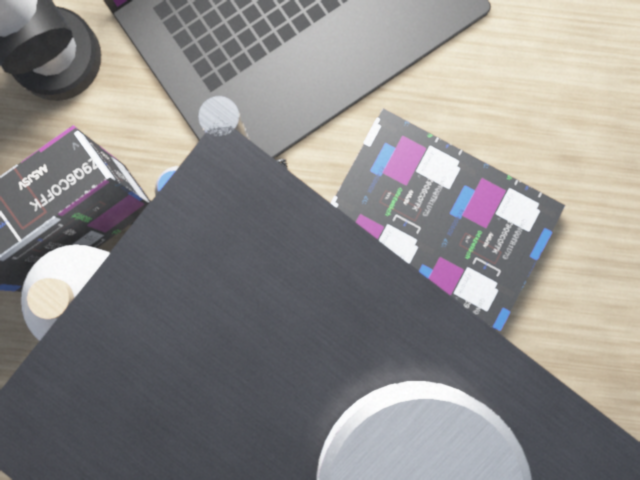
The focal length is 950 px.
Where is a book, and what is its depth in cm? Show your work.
Pixel: (448, 214)
Opposite edges: (349, 170), (532, 268)
Apparent size = √((532 − 349)² + (268 − 170)²) = 208 px
True size ≈ 21.3 cm
Depth = focal length × true size / apparent size = 950 × 21.3 / 208 = 97.3 cm
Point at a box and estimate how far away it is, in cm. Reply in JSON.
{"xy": [63, 203], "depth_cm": 79.1}
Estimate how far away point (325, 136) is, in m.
1.015
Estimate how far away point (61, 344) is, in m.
0.407
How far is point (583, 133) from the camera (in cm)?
101.6
